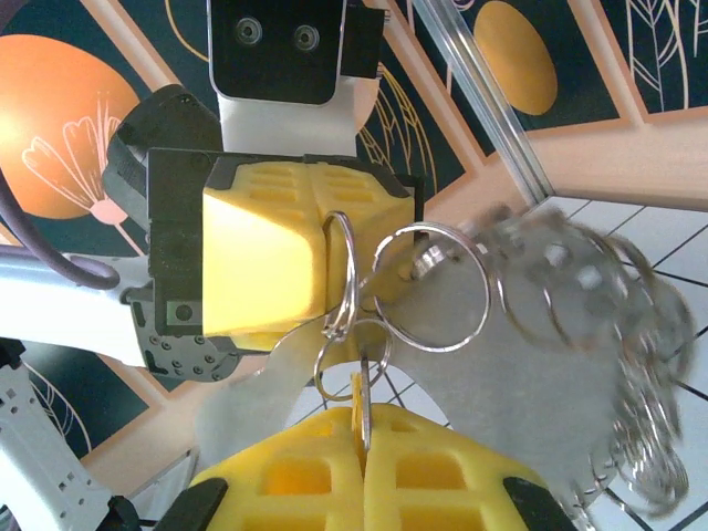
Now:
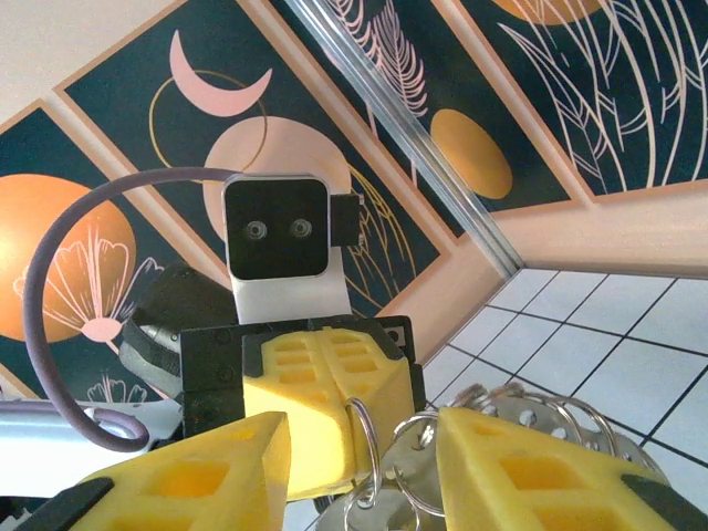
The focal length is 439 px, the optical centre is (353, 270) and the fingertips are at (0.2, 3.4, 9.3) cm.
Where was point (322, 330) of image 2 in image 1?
[316, 164]
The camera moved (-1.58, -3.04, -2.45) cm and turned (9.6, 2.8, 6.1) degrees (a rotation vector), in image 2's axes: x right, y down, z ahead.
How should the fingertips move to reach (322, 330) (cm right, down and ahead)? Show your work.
Match in image 1: (316, 164)
Lens distortion: small
Without the rotation = (316, 164) rotated by (-9.6, -2.8, -6.1) degrees = (288, 245)
Shift in y = 245 - 330 = -85 px
Pixels from centre = 245 - 270 = -25 px
Depth = (focal length · move down - pixels from centre · move ahead) / shift = (439 · (-3.04) - (-25) · (-2.45)) / (-85) = (-1334.56 - 61.25) / (-85) = -1395.81 / (-85) = 16.4 cm
Right of the camera = (x - centre x) · depth / focal length = (322 - 353) · 16.4 / 439 = -1.2 cm
Down from the camera = (y - centre y) · depth / focal length = (330 - 270) · 16.4 / 439 = 2.2 cm
From the fingertips = (right, down, depth) - fingertips = (-1.2, 2.2, 16.4) - (0.2, 3.4, 9.3) = (-1.4, -1.2, 7.1) cm
Between the fingers? no
